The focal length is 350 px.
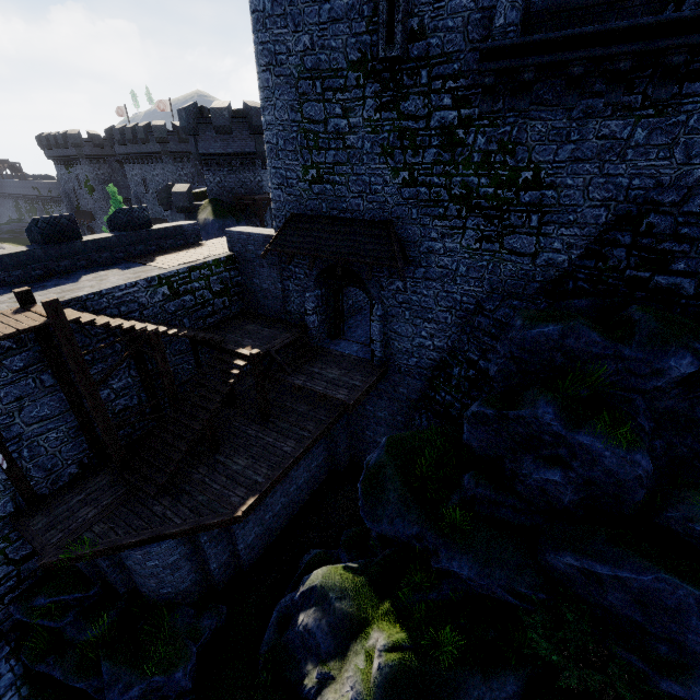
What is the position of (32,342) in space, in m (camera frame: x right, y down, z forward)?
(-9.41, -0.21, 10.37)

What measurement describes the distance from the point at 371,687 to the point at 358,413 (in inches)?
373

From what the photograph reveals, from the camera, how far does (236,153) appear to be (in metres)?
29.0

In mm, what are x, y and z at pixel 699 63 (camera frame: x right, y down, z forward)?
(7079, -5794, 7090)

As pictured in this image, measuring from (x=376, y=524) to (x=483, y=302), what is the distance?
7622mm

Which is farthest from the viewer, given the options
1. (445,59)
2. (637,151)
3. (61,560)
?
(61,560)

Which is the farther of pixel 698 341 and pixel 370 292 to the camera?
pixel 370 292

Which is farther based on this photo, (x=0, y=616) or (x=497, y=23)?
(x=0, y=616)

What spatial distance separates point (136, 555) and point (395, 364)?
415 inches

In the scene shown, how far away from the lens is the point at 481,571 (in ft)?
28.5

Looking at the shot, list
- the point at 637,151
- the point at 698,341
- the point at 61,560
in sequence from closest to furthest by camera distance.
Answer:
1. the point at 698,341
2. the point at 637,151
3. the point at 61,560

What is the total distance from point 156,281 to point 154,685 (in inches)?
491

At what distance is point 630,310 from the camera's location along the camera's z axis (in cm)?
825

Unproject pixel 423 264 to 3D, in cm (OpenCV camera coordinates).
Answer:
(249, -290, 1181)

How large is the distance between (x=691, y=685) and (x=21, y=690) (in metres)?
16.8

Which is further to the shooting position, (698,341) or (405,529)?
(405,529)

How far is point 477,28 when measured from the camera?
861 cm

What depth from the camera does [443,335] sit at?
1254 centimetres

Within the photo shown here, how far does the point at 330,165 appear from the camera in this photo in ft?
39.5

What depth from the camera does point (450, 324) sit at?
1223 centimetres

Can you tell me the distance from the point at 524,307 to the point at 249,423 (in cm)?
1118

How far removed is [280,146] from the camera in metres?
12.7

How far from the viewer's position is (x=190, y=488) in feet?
38.9
